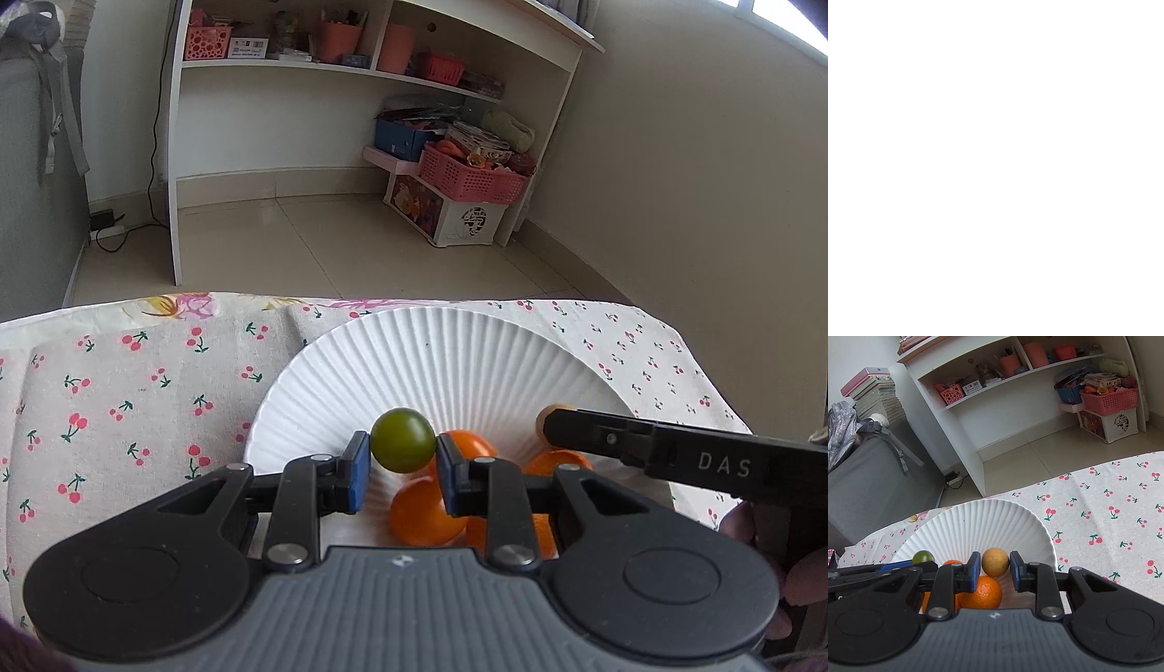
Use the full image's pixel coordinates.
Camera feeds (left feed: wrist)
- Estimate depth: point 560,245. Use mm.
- 1112 millimetres
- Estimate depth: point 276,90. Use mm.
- 848 millimetres
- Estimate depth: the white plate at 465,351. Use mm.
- 220 millimetres
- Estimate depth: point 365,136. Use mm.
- 1103 millimetres
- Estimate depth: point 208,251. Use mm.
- 819 millimetres
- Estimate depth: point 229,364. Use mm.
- 202 millimetres
